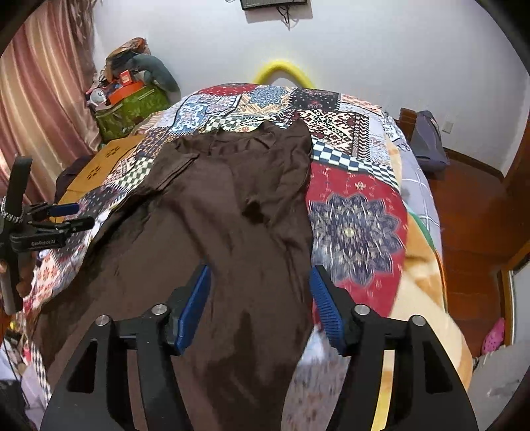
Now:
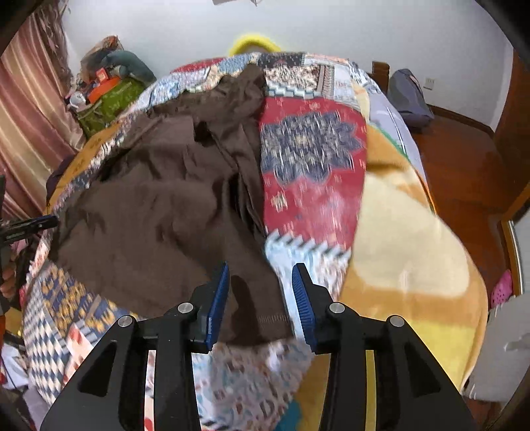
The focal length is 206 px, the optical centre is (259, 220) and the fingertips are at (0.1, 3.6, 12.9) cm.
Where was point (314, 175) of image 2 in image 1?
[359, 278]
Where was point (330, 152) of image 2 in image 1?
[374, 250]
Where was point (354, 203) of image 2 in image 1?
[387, 307]
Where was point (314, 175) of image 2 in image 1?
[359, 277]
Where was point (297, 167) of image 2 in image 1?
[345, 267]
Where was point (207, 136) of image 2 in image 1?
[257, 215]
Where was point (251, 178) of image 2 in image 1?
[304, 275]
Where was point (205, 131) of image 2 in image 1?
[257, 211]
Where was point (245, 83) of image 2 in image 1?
[292, 145]
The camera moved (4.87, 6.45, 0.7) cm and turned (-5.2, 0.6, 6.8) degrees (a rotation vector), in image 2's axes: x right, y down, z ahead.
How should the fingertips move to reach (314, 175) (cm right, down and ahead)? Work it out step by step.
In image 1: (359, 278)
Lens distortion: too large to triangulate
Depth by eye ~ 16.7 cm
Right of the camera ~ 4.7 cm
Down from the camera ~ -3.8 cm
Offset = (right, down, depth) - fingertips = (4.7, -3.8, 16.7) - (0.1, 3.6, 12.9) = (4.6, -7.4, 3.8) cm
Would the fingertips close on that exact spot? no
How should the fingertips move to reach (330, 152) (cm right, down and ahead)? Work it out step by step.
In image 1: (374, 250)
Lens distortion: too large to triangulate
Depth by eye ~ 17.4 cm
Right of the camera ~ 6.6 cm
Down from the camera ~ -6.3 cm
Offset = (right, down, depth) - fingertips = (6.6, -6.3, 17.4) - (0.1, 3.6, 12.9) = (6.5, -9.9, 4.5) cm
Would the fingertips close on that exact spot? no
